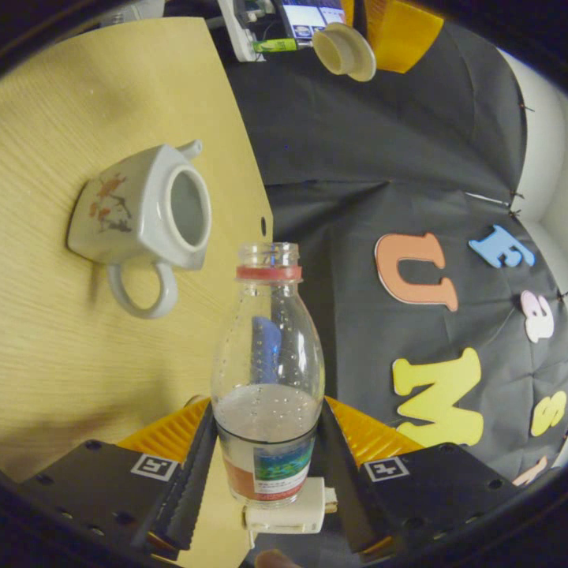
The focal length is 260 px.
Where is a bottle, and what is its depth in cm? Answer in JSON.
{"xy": [267, 379], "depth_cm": 10.7}
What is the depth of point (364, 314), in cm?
65.4
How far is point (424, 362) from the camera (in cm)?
59.9
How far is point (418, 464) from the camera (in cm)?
6.5
